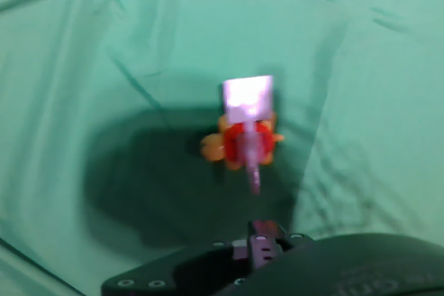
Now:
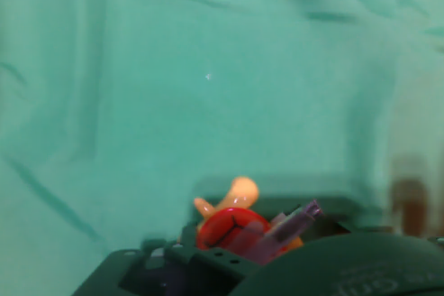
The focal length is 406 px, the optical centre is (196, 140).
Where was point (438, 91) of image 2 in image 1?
[367, 47]
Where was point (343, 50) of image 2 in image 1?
[319, 15]
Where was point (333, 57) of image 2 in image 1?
[313, 19]
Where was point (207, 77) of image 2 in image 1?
[238, 21]
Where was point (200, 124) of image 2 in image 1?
[229, 50]
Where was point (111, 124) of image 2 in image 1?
[176, 43]
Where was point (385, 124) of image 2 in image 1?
[334, 63]
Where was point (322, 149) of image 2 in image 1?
[297, 73]
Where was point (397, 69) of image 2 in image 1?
[347, 31]
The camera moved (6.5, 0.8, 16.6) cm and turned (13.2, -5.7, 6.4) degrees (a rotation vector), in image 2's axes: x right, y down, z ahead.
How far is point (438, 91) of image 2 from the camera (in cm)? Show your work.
Same point in image 1: (367, 47)
Lens distortion: small
With the camera's turn undone = (367, 47) rotated by (-13.2, 5.7, -6.4) degrees = (404, 119)
Disparity in x = 404 - 438 = -34 px
Pixels from centre = 404 - 196 = 208 px
Depth = (focal length * move right - pixels from centre * move ahead) / disparity = (406 * 6.5 - 208 * 16.6) / (-34) = (2639 - 3452.8) / (-34) = -813.8 / (-34) = 23.9 cm
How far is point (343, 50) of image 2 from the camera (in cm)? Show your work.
Same point in image 1: (319, 15)
Lens distortion: small
With the camera's turn undone = (319, 15) rotated by (-13.2, 5.7, -6.4) degrees = (348, 95)
Disparity in y = 95 - 50 = 45 px
Pixels from centre = 95 - 140 = -45 px
Depth = (focal length * move down - pixels from centre * move ahead) / disparity = (406 * 0.8 - (-45) * 16.6) / 45 = (324.8 - (-747)) / 45 = 1071.8 / 45 = 23.8 cm
